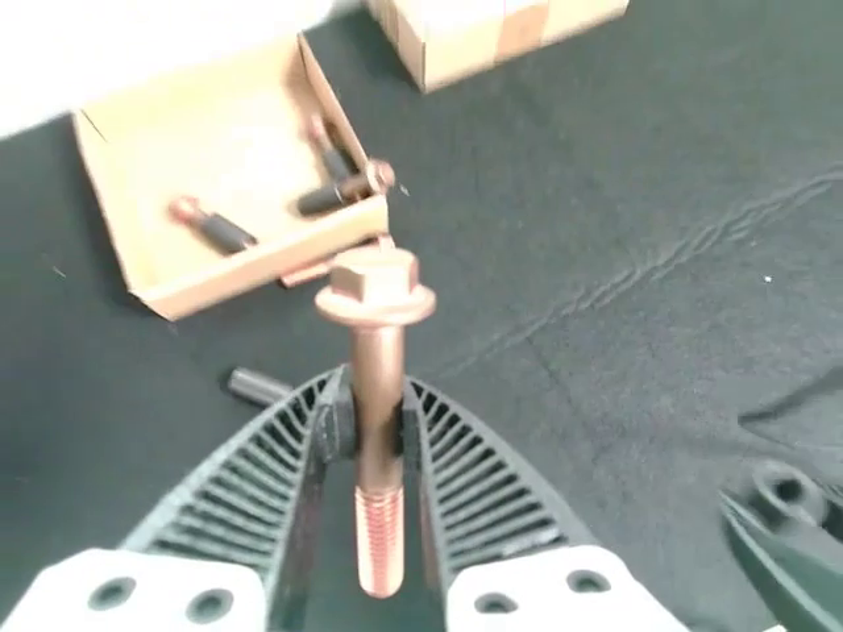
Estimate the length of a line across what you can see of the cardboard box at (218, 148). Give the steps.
Physical size ≈ 15.5 cm
Opposite edges: (186, 69), (271, 279)
Size in the image = √((271 − 186)² + (279 − 69)²) = 227 px
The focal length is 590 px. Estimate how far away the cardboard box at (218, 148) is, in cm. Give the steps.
Depth = focal length × physical size / size in the image = 590 × 15.5 / 227 = 40.3 cm
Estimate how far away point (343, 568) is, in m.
0.33
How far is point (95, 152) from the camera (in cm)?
37.9
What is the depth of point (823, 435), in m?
0.36
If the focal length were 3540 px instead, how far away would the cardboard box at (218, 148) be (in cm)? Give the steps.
Depth = focal length × physical size / size in the image = 3540 × 15.5 / 227 = 241.7 cm
